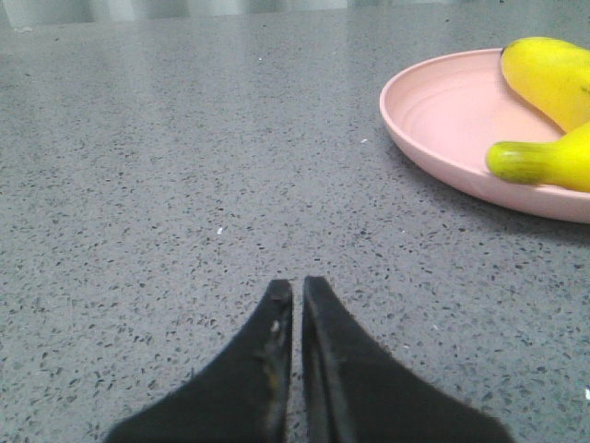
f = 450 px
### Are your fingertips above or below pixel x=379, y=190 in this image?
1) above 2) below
2

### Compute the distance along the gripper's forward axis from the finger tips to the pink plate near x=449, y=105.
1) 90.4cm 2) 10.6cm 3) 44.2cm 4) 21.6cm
4

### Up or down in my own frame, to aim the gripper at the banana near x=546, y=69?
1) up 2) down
1

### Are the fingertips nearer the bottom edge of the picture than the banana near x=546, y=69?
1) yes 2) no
1

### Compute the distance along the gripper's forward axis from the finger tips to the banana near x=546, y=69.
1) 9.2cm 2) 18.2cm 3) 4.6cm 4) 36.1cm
2

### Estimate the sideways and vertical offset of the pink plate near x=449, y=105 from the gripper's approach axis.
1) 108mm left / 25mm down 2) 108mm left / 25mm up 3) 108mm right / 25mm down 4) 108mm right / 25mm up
4

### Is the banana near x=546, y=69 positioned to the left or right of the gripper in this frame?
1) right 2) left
1

